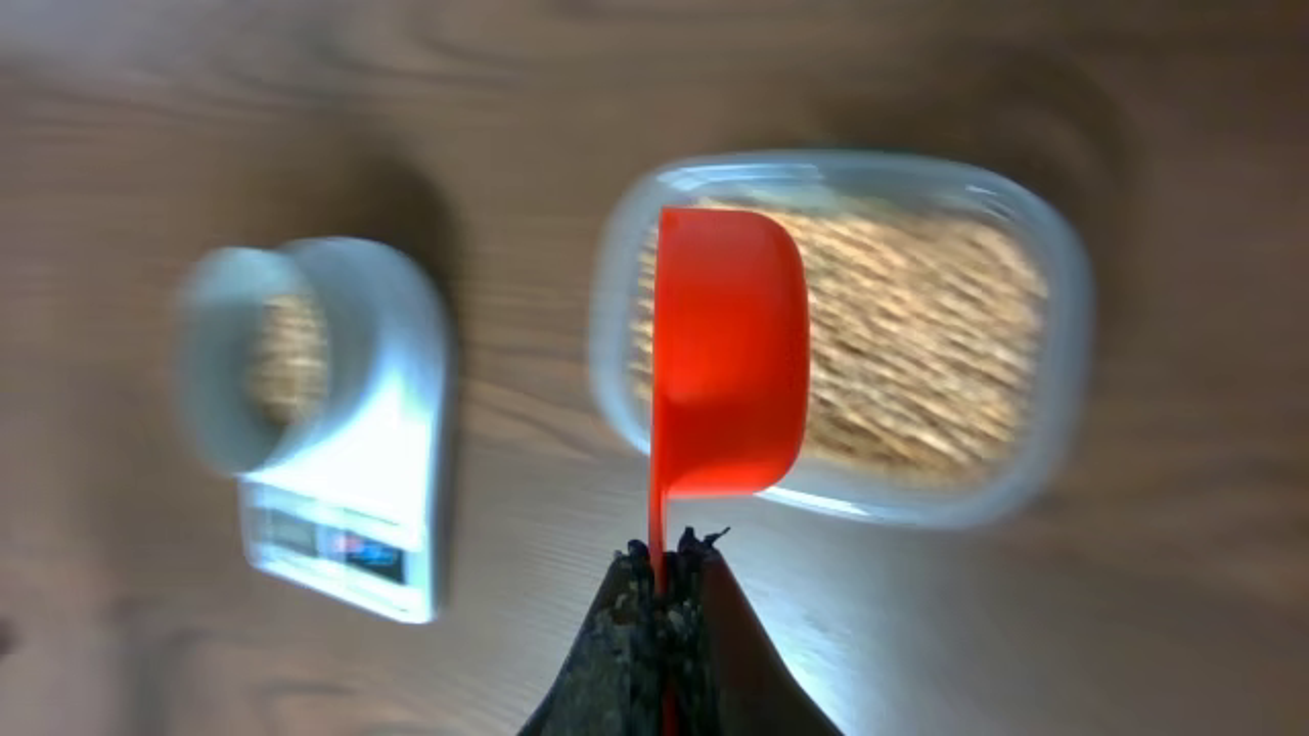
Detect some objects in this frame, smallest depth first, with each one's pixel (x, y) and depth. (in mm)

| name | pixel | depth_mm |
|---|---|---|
| grain | [925, 328] | 231 |
| clear plastic container | [806, 180] | 232 |
| gray bowl | [221, 299] | 374 |
| grain | [287, 377] | 376 |
| white digital scale | [346, 505] | 402 |

